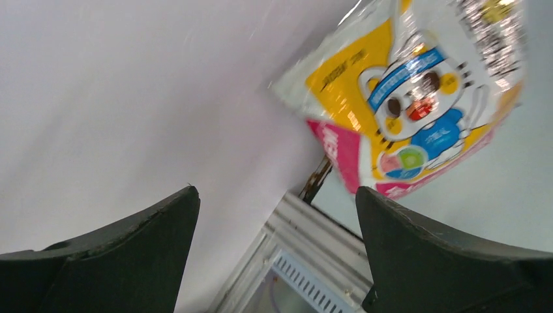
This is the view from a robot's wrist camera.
How far forward of the tool tip is the bag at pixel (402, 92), along the tool axis, in inches? 6.6 inches
Sideways adjustment for the bag, in inches? 5.5 inches right
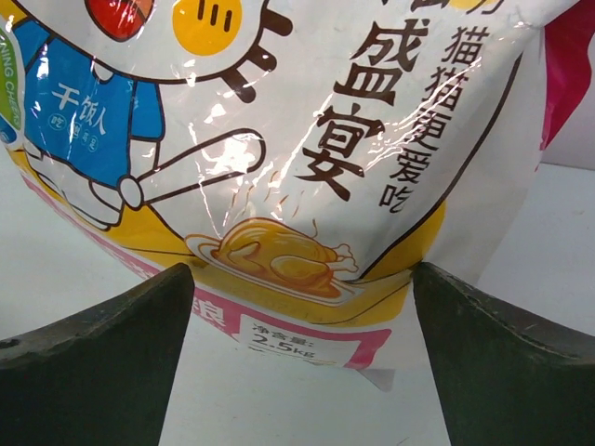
How far forward of the tool tip is the bag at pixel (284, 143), along the tool axis, in inches? 0.4 inches
Sideways adjustment for the bag, in inches? 0.2 inches left
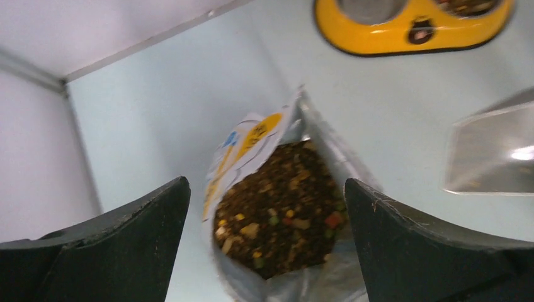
How far forward of the tool tip is the grey metal scoop at pixel (490, 165), along the tool axis, in inches? 1.1 inches
Sideways adjustment for the grey metal scoop at pixel (490, 165), in inches? 6.1 inches right
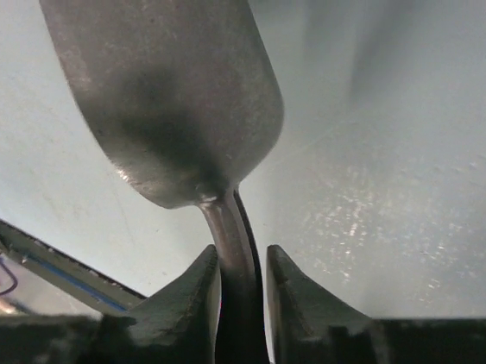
How far forward of the tool tip is the grey metal scoop, along the tool axis, in inches? 0.3 inches
Sideways adjustment for the grey metal scoop, in inches? 0.7 inches left
